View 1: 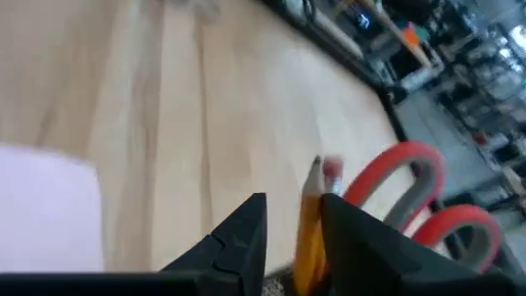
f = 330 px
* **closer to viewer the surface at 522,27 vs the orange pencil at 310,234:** The orange pencil at 310,234.
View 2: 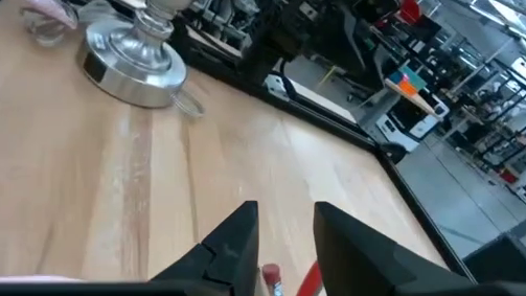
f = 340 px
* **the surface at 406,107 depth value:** 415.3 cm.
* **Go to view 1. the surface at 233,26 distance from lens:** 42.9 cm.
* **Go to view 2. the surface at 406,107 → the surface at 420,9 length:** 146.1 cm.
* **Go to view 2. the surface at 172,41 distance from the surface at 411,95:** 256.3 cm.
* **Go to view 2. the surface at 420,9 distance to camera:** 457.6 cm.
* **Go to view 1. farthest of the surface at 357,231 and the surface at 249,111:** The surface at 249,111.
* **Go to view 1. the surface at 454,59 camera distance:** 351.9 cm.
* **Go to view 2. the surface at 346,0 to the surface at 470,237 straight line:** 330.4 cm.
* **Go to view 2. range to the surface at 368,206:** 56.8 cm.
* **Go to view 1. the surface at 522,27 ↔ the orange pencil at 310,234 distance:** 416.1 cm.
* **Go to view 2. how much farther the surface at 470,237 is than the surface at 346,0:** 262.3 cm.
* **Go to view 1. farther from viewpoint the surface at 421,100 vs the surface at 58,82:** The surface at 421,100.
